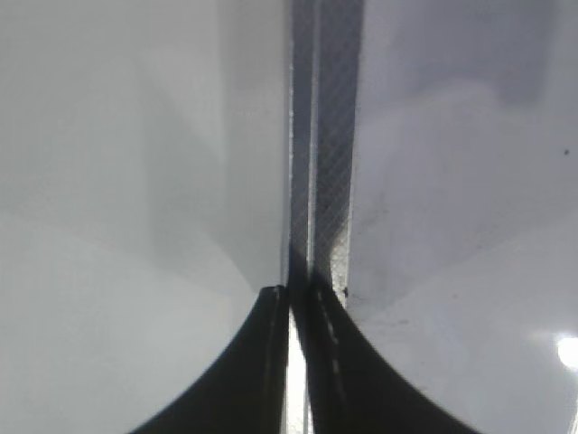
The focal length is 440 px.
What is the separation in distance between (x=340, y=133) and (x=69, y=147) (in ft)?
0.219

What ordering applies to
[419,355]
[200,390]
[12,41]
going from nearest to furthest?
[200,390]
[12,41]
[419,355]

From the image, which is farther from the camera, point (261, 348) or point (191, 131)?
point (191, 131)

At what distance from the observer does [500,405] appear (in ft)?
0.444

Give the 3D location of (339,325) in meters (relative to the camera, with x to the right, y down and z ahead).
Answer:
(0.011, 0.026, 0.094)

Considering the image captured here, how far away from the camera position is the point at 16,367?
0.130 m

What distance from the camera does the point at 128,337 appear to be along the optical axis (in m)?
0.129

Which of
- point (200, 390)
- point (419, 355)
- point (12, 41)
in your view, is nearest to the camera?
point (200, 390)

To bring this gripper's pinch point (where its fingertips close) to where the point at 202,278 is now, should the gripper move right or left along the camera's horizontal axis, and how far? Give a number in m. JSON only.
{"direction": "left", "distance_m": 0.027}

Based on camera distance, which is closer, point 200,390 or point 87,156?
point 200,390

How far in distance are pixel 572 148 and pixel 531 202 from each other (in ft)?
0.052

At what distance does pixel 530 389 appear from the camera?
134 mm

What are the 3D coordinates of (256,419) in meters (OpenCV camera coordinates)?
(-0.005, 0.031, 0.063)

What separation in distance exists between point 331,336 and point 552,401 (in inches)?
3.59

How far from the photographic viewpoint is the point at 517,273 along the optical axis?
12.1cm

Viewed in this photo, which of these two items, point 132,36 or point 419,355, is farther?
point 419,355

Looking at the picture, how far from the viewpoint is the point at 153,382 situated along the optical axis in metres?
0.134

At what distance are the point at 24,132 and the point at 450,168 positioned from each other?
10.5cm

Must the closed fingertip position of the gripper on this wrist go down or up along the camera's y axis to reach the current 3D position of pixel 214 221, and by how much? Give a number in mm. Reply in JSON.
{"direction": "up", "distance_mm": 30}

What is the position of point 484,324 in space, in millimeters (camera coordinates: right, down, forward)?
(55, 34, 125)

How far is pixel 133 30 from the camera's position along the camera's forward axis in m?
0.103

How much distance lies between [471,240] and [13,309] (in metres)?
0.126

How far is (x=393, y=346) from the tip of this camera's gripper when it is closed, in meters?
0.028

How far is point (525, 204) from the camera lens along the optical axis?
11.5 cm

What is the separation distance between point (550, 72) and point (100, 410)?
0.506ft

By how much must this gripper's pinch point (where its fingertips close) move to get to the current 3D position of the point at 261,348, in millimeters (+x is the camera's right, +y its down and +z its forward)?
(-8, -7, -34)

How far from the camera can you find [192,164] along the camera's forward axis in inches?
4.46
